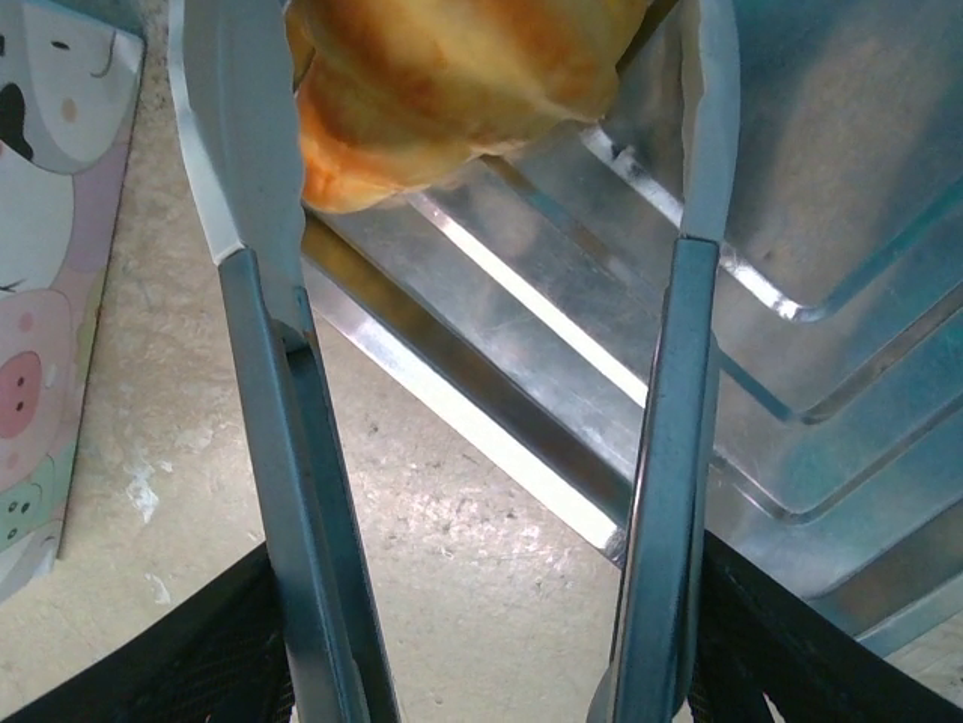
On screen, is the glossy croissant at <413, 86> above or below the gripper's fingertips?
Above.
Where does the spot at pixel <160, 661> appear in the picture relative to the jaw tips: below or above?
Below.
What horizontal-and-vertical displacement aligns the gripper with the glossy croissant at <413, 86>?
1.7 cm to the left; 6.6 cm up.
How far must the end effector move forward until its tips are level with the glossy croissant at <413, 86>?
6.6 cm.
